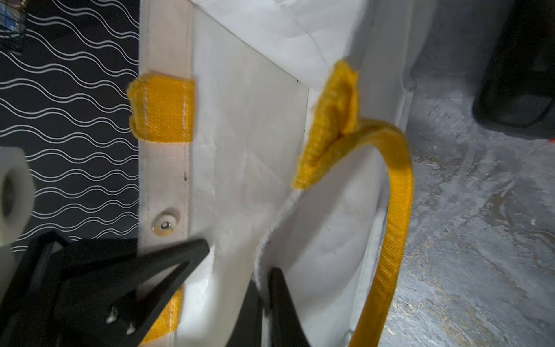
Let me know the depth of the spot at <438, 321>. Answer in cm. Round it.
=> It's about 23 centimetres away.
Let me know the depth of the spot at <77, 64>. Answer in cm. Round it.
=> Estimated at 42 centimetres.
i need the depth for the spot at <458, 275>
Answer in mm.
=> 218 millimetres.
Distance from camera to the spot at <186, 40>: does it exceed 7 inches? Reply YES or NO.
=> NO
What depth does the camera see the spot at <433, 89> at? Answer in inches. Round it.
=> Roughly 9 inches.
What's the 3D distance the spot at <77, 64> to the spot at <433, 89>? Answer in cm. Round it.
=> 66 centimetres or so.
